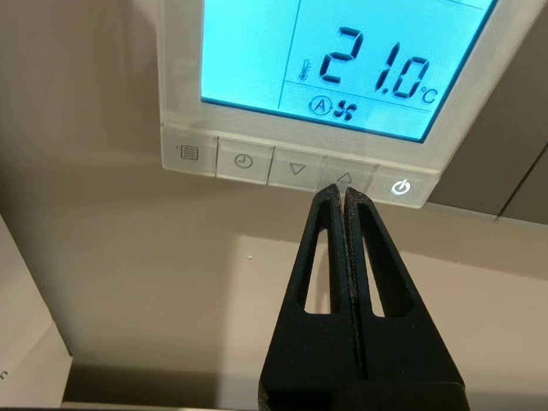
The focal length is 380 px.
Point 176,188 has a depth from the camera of 5.8 in.
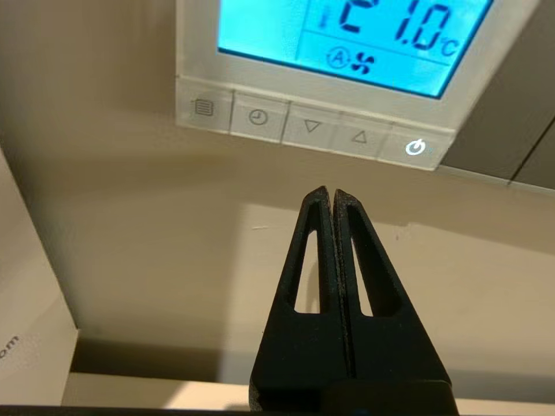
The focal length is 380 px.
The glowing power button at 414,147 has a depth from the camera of 4.6 in.
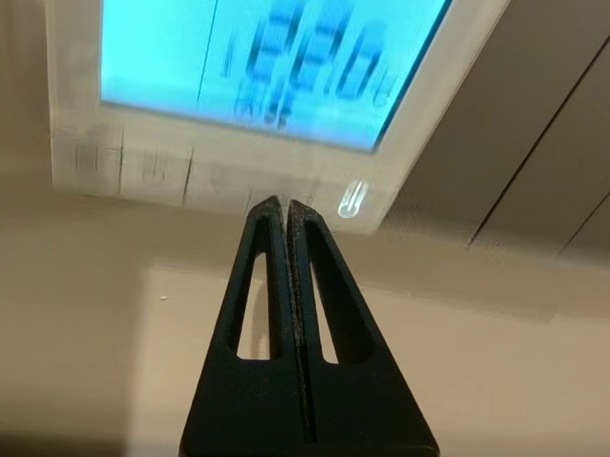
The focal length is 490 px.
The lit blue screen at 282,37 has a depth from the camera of 3.8 in.
